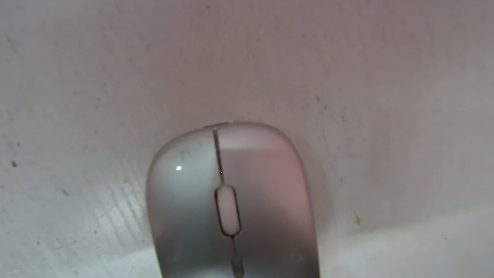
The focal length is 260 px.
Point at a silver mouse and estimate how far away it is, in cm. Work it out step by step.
Pixel: (228, 193)
Edges: (158, 259), (314, 229)
Apparent size = √((314 - 158)² + (259 - 229)²) = 159 px
Real size ≈ 5.7 cm
Depth = focal length × real size / apparent size = 260 × 5.7 / 159 = 9.3 cm
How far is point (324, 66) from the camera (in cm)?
9.4
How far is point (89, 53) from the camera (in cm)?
8.7
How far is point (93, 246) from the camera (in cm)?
11.4
